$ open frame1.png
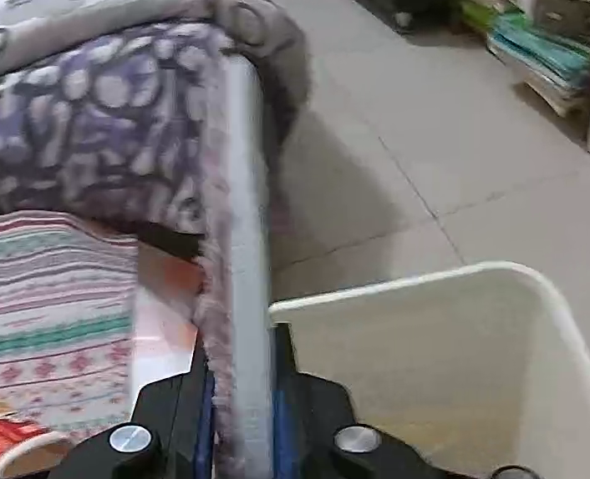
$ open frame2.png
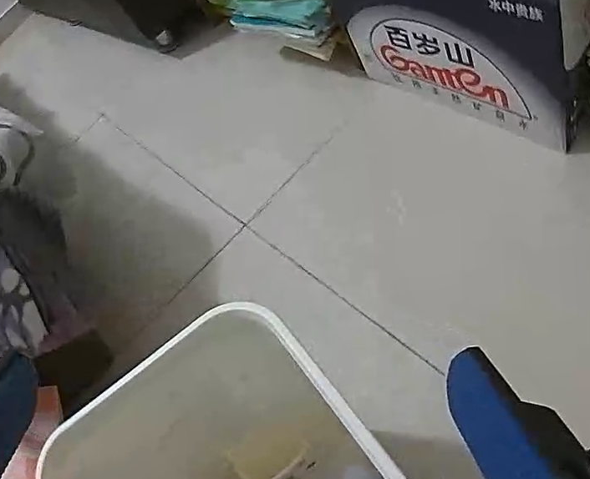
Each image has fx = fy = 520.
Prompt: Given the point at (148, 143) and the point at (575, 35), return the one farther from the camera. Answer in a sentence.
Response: The farther one is the point at (148, 143).

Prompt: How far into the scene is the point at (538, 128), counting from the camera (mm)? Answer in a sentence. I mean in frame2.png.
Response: It's 608 mm away.

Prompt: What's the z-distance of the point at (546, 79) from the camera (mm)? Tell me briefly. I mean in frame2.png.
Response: Maybe 530 mm.

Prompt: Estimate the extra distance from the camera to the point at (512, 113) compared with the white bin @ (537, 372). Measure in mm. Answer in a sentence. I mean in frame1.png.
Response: It's 553 mm farther away.

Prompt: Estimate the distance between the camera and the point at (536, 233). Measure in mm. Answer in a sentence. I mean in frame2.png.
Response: The depth is 577 mm.

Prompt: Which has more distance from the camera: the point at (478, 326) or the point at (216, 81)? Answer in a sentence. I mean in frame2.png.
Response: That's the point at (216, 81).

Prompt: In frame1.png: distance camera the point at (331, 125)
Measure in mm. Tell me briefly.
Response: 949 mm, roughly.

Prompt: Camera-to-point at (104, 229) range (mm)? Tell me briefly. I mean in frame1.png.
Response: 513 mm.

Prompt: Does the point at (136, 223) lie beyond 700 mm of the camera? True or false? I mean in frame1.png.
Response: False

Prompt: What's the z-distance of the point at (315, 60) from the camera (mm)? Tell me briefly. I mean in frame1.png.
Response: Estimated at 1149 mm.

